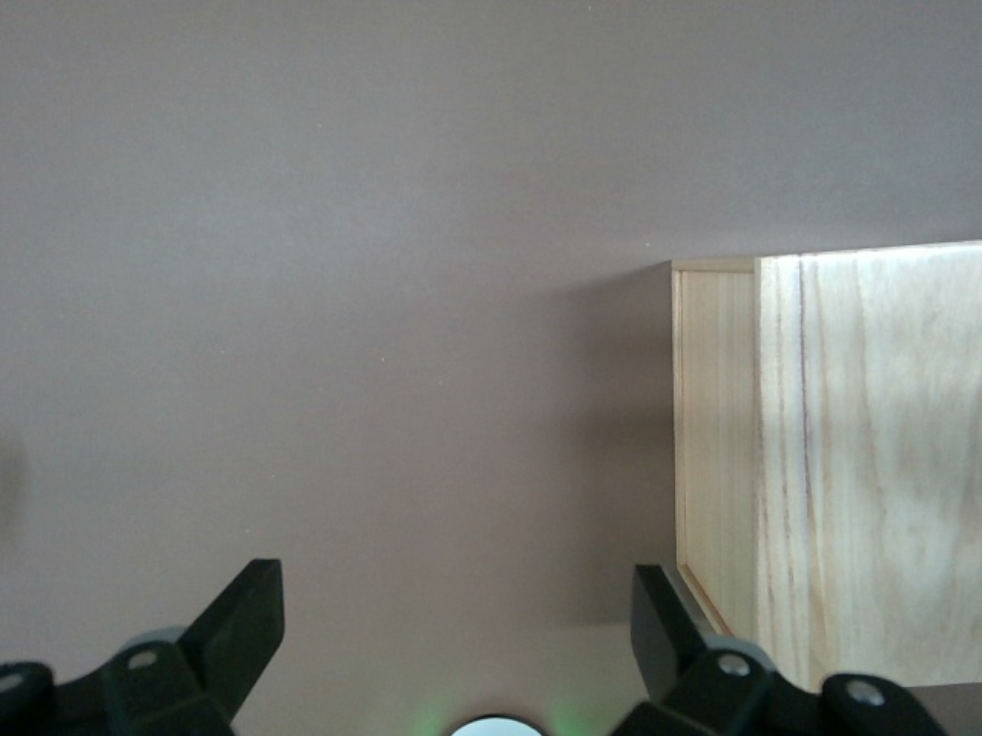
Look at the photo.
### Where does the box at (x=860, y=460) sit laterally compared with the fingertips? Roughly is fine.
28 cm right, roughly.

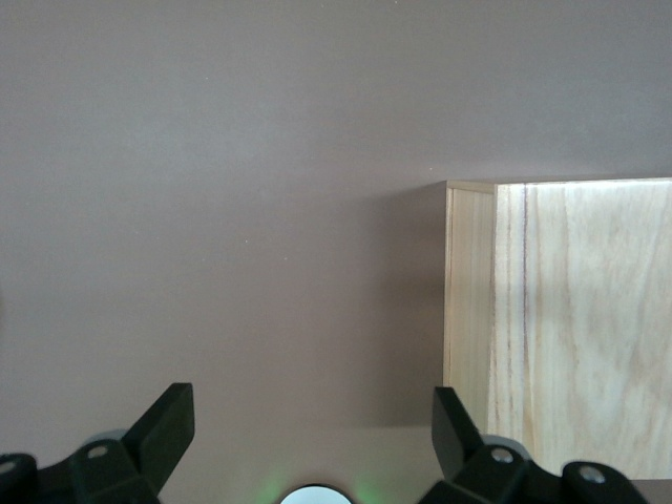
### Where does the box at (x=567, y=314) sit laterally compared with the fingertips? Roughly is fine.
25 cm right, roughly.

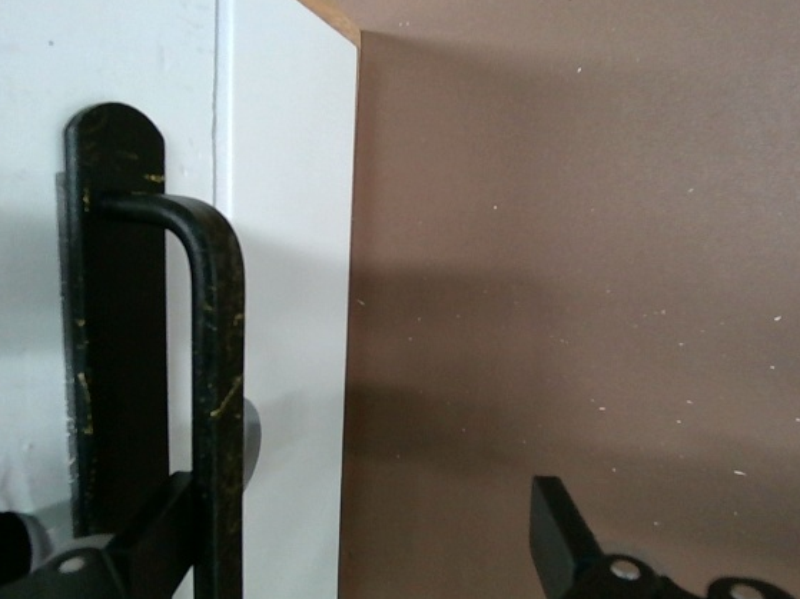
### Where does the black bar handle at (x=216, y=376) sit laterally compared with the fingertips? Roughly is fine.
3 cm left, roughly.

